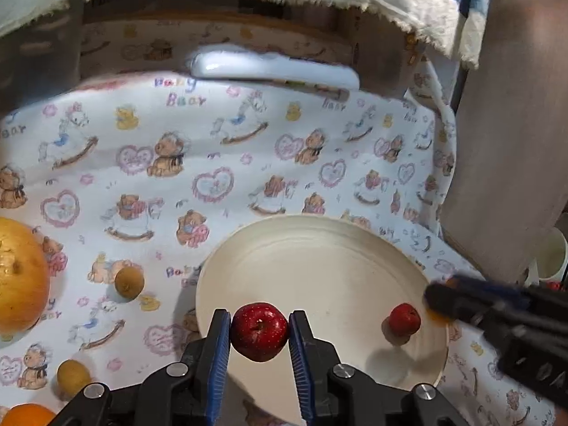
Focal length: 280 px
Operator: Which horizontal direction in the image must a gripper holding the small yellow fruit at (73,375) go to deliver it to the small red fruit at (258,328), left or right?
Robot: Right
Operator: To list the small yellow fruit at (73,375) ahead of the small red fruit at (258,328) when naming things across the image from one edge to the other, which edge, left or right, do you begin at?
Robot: Left
